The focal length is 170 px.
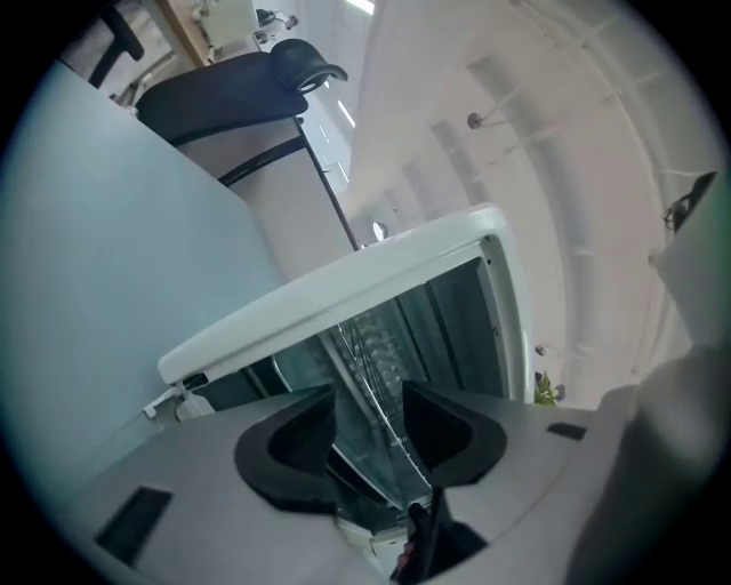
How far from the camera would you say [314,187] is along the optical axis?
471 millimetres

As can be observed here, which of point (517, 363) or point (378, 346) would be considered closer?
point (517, 363)

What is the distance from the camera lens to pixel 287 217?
47.0 cm

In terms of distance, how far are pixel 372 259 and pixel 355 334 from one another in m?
0.27

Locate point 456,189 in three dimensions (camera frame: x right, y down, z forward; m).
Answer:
(1.690, -2.088, 2.808)

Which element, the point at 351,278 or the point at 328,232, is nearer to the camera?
the point at 351,278

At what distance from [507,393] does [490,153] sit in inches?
130.41

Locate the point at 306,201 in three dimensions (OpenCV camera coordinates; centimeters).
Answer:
(-18.9, -29.3, 47.3)

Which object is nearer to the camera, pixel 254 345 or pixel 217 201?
pixel 254 345

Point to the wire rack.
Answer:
[378,366]

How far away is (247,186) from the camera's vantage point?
433mm

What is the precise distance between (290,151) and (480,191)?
3241 mm

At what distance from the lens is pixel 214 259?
19.9 centimetres

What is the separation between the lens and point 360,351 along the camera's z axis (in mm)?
339

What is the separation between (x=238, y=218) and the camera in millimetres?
315

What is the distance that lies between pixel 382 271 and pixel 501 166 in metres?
3.27

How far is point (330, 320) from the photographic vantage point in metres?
0.08

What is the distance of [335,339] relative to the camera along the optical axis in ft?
1.07
